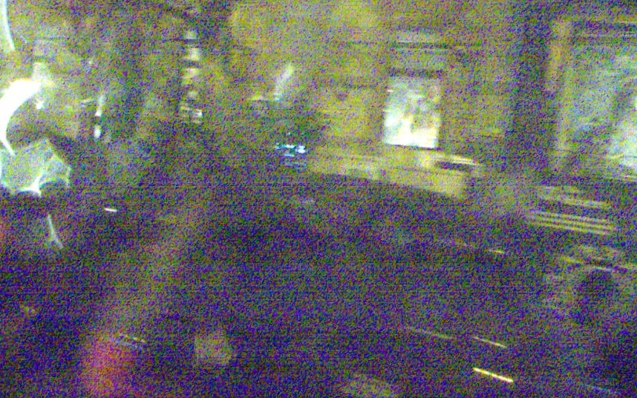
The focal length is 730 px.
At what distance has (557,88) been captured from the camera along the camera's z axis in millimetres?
10785

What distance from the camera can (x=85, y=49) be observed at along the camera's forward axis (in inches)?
640

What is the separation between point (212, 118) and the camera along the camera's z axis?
34.8 feet

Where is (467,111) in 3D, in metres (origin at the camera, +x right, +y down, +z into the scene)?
(2.39, -1.37, 11.77)

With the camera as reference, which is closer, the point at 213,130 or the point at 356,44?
the point at 213,130

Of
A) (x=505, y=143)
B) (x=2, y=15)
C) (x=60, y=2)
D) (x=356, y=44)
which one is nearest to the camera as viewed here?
(x=505, y=143)

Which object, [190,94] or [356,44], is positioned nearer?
[190,94]

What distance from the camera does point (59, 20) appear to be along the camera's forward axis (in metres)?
16.6

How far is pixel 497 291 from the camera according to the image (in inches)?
90.3

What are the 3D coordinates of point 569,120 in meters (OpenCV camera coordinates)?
(3.87, -1.17, 11.36)

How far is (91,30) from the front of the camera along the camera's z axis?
1614 centimetres

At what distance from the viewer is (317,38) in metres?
13.4

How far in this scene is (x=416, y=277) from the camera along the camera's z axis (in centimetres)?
236

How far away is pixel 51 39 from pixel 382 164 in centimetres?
1183

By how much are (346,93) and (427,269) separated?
421 inches

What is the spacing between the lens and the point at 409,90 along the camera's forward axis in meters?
17.5

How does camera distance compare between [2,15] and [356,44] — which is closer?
[356,44]

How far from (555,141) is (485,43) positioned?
193 cm

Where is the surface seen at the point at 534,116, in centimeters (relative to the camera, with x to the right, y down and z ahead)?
(324, -120, 1108)

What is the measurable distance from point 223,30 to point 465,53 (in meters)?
3.93

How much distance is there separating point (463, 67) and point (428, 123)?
5316 mm

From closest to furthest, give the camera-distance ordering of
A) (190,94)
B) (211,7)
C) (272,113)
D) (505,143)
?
(272,113) < (190,94) < (211,7) < (505,143)

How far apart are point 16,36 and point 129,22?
20.3 ft
